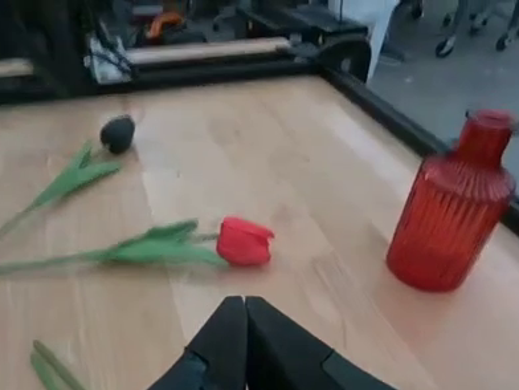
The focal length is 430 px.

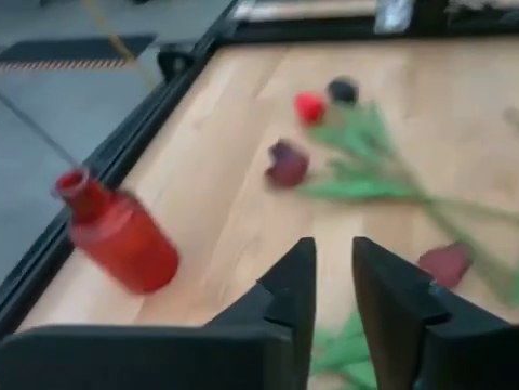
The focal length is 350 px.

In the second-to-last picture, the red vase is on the right.
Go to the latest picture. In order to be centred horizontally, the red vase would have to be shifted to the right.
